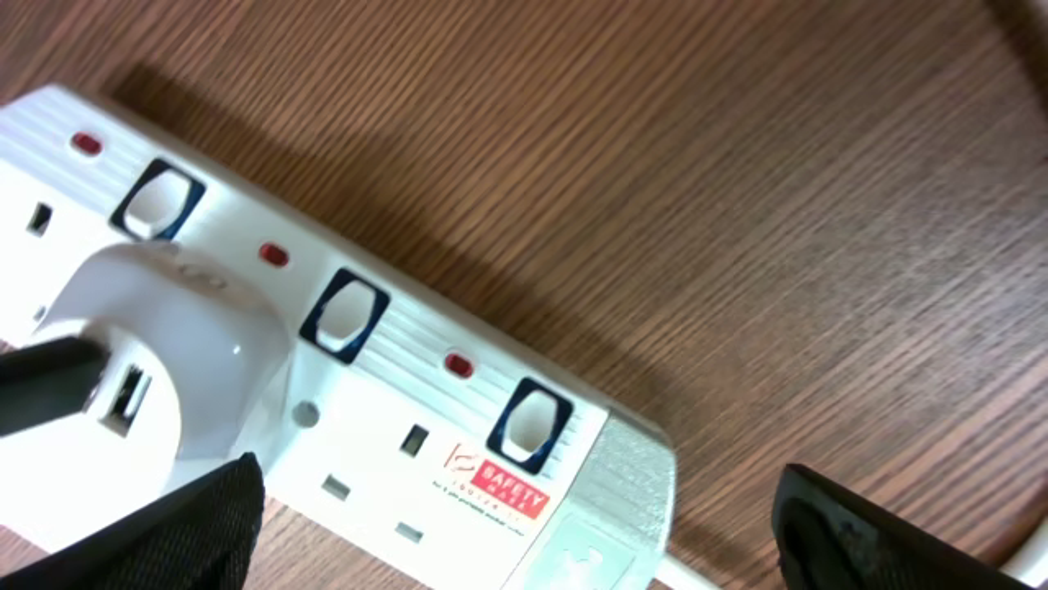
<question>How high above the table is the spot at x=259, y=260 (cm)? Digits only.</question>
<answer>2.5</answer>
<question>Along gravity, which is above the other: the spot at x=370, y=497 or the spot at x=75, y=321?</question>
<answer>spot at x=75, y=321</answer>
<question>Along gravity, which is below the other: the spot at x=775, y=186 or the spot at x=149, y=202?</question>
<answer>spot at x=775, y=186</answer>
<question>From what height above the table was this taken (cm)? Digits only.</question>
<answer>14.9</answer>
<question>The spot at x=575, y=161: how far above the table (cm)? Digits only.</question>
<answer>0.0</answer>
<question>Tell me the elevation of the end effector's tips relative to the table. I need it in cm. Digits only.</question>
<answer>6.1</answer>
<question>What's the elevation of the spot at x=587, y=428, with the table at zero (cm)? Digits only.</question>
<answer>2.5</answer>
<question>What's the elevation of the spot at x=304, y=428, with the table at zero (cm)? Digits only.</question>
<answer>3.0</answer>
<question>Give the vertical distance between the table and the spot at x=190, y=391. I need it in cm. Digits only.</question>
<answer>5.8</answer>
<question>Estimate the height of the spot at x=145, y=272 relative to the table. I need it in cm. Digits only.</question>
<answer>5.3</answer>
